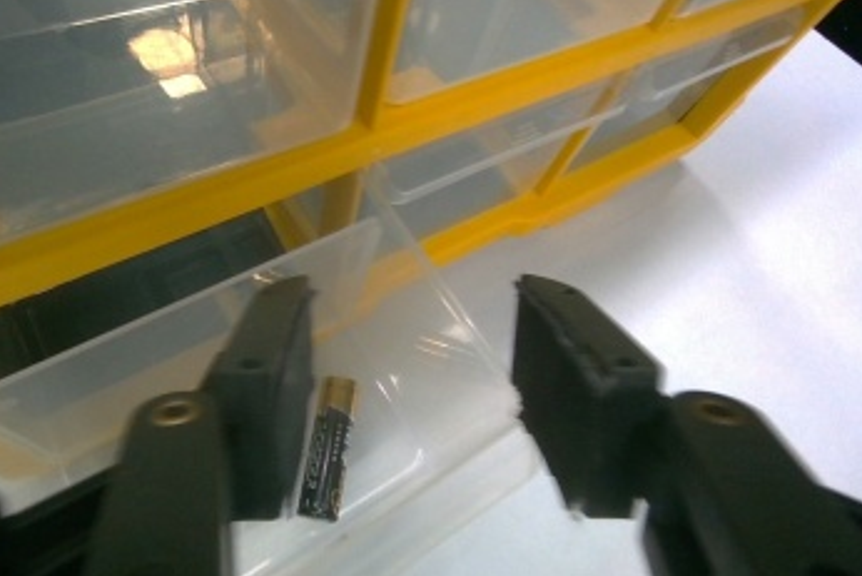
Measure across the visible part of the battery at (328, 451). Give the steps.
Real size ≈ 5.1 cm
Edges: (316, 518), (342, 378)
Size in the image = sqrt((342 - 316)^2 + (518 - 378)^2) = 142 px
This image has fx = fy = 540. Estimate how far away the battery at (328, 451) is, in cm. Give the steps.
Distance from the camera = focal length * real size / size in the image = 540 * 5.1 / 142 = 19.4 cm
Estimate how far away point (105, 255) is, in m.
0.122
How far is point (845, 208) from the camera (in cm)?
34.4
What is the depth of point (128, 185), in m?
0.119
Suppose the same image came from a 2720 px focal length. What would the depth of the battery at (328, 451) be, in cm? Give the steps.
Distance from the camera = focal length * real size / size in the image = 2720 * 5.1 / 142 = 97.7 cm
